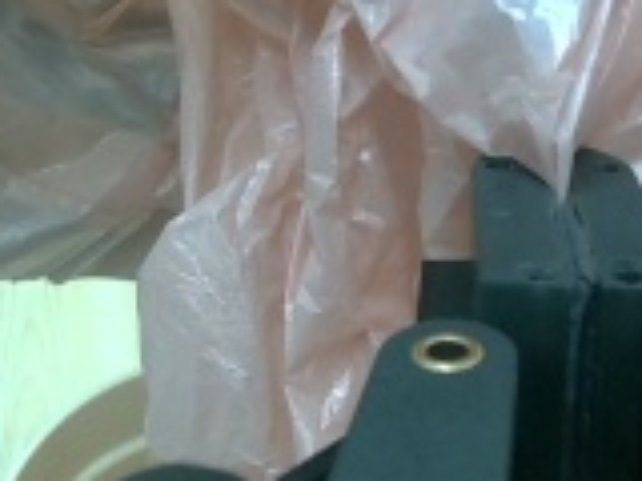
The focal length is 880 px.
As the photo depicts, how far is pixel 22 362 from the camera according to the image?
54.4 centimetres

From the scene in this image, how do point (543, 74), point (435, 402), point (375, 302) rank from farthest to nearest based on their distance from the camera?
point (375, 302) > point (543, 74) > point (435, 402)

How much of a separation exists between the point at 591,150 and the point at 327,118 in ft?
0.13

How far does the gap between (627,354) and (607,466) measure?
0.036ft

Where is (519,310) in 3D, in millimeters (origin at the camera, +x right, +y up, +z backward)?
(18, -6, -77)

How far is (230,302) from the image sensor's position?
0.14m

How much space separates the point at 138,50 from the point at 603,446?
119 mm

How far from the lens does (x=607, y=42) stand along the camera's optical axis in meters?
0.10

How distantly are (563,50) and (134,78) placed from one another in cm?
9.4

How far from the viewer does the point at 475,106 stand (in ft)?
0.34

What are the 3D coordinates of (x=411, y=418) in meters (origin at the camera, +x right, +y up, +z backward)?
(0.007, -0.013, -0.064)

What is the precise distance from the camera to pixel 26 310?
1.867 ft

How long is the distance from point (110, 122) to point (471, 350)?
117mm

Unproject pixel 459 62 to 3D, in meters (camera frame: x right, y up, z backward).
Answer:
(0.017, 0.022, -0.103)

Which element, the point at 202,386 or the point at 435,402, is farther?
the point at 202,386

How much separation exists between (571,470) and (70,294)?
531mm

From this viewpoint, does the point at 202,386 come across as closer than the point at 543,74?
No

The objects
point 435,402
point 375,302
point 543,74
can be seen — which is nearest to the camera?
point 435,402

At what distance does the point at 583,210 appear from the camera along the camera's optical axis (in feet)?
0.29

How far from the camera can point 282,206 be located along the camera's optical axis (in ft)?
0.46

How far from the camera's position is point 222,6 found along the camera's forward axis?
0.14 metres

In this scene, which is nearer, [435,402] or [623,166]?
[435,402]

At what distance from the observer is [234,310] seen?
0.457 feet
